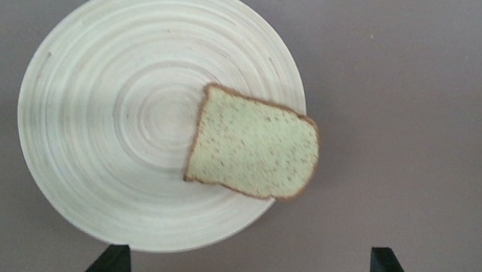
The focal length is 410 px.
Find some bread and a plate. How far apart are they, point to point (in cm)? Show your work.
Bread: pixel (255, 148), depth ≈ 46.0 cm
Plate: pixel (110, 97), depth ≈ 43.9 cm
Offset in the image plane ≈ 16.6 cm
Depth offset = 46.0 − 43.9 = 2.1 cm
Distance = √(offset in the image plane² + depth offset²) = √(16.6² + 2.1²) = 16.7 cm
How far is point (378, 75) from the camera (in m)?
0.53
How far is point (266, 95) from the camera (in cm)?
47.4
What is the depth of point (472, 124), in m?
0.58
